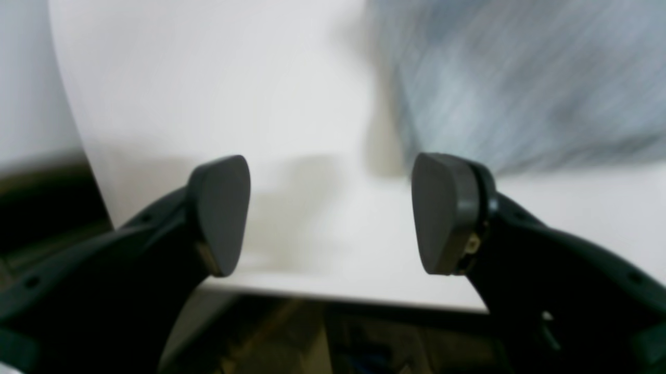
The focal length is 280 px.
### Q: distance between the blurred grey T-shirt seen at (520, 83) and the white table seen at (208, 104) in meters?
0.206 m.

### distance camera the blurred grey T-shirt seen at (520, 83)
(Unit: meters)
0.148 m.

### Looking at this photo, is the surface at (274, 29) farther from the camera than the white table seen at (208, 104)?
No.

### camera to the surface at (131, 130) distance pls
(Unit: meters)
0.248 m.

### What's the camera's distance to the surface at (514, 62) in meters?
0.147 m.

